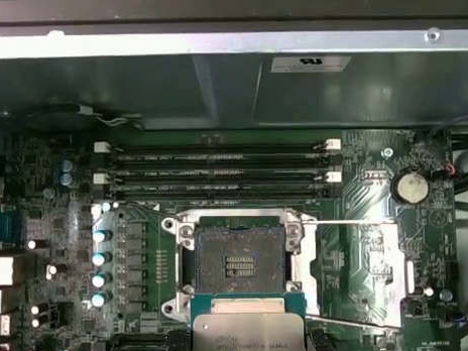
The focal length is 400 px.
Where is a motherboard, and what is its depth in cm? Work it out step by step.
Location: (133, 221)
Edges: (32, 262), (455, 258)
Size in the image = sqrt((455 - 32)^2 + (262 - 258)^2) = 423 px
Real size ≈ 28.0 cm
Distance = focal length * real size / size in the image = 400 * 28.0 / 423 = 26.5 cm
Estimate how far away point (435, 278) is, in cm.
26.1
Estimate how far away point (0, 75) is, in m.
0.163
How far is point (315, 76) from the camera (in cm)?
17.4
